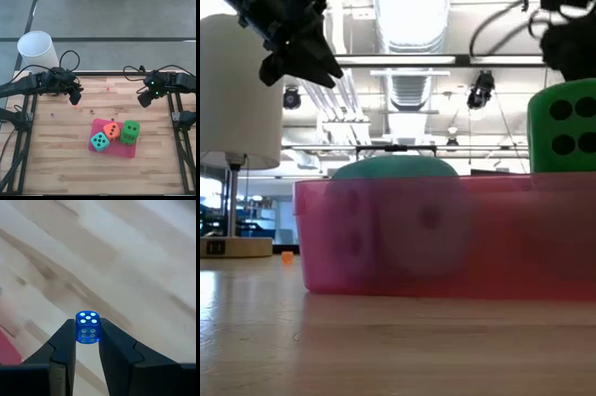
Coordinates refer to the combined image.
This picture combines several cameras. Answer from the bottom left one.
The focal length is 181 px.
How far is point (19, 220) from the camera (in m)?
0.318
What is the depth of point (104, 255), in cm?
29.5
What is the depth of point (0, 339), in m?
0.287
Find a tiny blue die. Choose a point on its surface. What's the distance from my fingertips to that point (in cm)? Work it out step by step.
Where the fingertips would meet: at (90, 329), depth ≈ 10.9 cm
Tiny blue die: at (88, 326), depth ≈ 10.0 cm
Forward = object depth - fingertip depth = 10.0 - 10.9 = -0.9 cm
Right of the fingertips ≈ -0.2 cm
Down from the fingertips ≈ -0.3 cm
Total distance = √(forward² + right² + down²) = √((-0.9)² + (-0.2)² + (-0.3)²) = 1.0 cm
